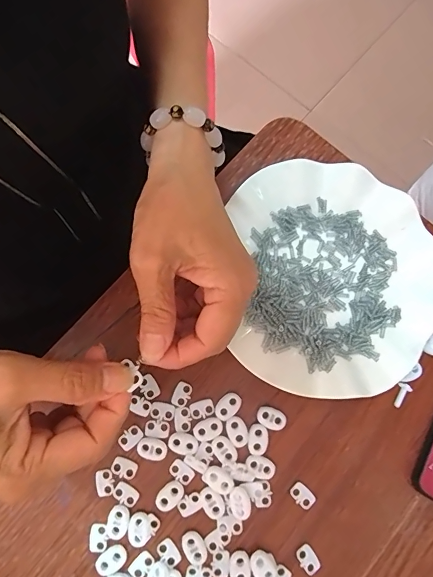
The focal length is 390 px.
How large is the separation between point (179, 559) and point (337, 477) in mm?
132

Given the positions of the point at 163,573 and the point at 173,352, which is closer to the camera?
the point at 173,352

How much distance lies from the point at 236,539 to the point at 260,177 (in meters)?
0.281

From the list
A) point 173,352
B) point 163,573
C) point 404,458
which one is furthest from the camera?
point 404,458

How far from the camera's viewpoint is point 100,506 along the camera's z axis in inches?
11.41

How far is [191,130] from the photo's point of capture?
237 mm

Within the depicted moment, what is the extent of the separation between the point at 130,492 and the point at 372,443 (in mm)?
190

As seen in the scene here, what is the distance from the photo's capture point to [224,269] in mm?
212

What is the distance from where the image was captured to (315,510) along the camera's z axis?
294mm

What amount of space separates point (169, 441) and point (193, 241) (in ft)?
0.548

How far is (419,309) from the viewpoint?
0.310 meters

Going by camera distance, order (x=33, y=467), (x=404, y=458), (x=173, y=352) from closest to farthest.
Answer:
(x=33, y=467)
(x=173, y=352)
(x=404, y=458)

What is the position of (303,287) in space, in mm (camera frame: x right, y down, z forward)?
(71, -1, 320)

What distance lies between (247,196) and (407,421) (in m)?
0.221

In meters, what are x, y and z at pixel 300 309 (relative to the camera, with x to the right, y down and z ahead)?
(0.067, 0.017, 0.314)

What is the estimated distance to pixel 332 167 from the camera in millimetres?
324

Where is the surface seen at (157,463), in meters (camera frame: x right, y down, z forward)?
(-0.045, 0.132, 0.296)

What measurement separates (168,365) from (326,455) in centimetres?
15.8

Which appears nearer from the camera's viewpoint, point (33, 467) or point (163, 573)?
point (33, 467)

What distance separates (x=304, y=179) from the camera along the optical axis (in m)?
0.325

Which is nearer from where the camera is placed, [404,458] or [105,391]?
[105,391]

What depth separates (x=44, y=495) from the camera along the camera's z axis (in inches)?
11.69

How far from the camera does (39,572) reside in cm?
28.6
